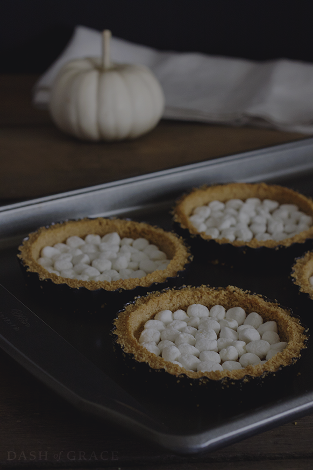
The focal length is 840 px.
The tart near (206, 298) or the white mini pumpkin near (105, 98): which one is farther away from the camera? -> the white mini pumpkin
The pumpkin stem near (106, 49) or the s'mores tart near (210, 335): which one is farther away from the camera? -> the pumpkin stem
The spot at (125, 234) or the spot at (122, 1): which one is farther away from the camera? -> the spot at (122, 1)
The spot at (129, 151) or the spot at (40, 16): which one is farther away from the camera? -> the spot at (40, 16)
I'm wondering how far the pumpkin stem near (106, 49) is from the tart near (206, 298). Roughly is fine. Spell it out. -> three hundred sixty-six millimetres
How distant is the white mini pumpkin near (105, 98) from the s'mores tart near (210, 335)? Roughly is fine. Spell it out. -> three hundred sixty-two millimetres
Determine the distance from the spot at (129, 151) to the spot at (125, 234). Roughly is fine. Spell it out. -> two hundred fourteen millimetres
